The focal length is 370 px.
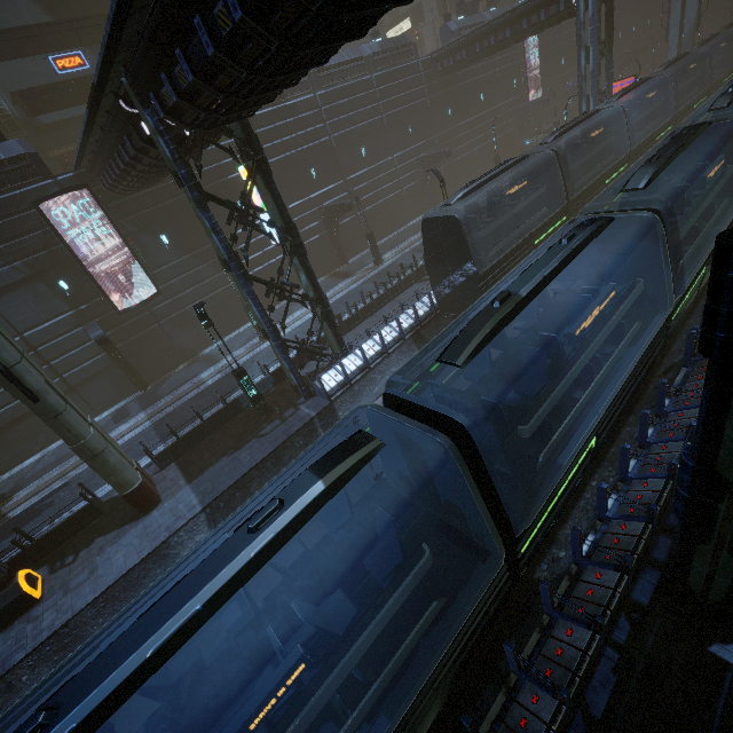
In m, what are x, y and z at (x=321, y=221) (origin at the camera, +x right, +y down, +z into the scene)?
(-3.64, -11.66, 29.48)

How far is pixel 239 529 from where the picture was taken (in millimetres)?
4594

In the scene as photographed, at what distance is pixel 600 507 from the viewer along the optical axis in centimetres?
782

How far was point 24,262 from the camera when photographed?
19.1 m

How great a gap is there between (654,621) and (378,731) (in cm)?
520

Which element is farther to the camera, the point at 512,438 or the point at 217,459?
the point at 217,459

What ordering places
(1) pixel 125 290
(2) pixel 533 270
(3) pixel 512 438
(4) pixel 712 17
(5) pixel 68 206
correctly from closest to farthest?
(2) pixel 533 270
(3) pixel 512 438
(5) pixel 68 206
(1) pixel 125 290
(4) pixel 712 17

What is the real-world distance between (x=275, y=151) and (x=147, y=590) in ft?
87.2

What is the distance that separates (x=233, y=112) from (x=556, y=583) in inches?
536

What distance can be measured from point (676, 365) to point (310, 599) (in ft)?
41.3

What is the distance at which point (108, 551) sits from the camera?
12.6m

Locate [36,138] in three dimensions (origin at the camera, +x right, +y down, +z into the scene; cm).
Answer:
(-2445, -1691, 2712)

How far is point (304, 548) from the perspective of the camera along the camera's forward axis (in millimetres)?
5941

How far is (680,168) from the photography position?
14211 millimetres

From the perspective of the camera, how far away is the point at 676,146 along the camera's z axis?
11008 mm

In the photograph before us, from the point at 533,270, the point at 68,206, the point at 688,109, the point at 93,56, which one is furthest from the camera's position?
the point at 688,109

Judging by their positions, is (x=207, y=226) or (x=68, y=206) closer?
(x=207, y=226)

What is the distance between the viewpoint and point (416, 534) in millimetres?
5828

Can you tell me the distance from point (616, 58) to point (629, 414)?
71.2 m

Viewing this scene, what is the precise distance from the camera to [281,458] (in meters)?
14.2

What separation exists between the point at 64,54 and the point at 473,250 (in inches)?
1231

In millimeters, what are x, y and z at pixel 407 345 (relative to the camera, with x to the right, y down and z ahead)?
(1945, -1014, 17531)

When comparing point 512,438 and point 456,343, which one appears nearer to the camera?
point 456,343
